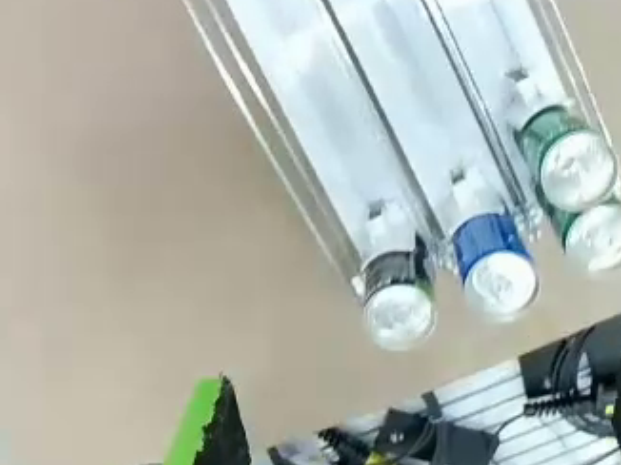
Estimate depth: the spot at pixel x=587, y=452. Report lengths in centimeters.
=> 83.8 cm from the camera.
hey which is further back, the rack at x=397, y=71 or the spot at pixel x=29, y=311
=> The farther one is the spot at pixel x=29, y=311.
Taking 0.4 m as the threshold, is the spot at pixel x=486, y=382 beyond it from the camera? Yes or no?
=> Yes
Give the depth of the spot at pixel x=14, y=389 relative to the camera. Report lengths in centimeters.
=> Depth: 70.6 cm.
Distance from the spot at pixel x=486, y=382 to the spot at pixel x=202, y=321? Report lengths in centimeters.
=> I'd say 37.0 cm.
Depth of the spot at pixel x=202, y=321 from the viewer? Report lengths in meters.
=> Roughly 0.641 m from the viewpoint.
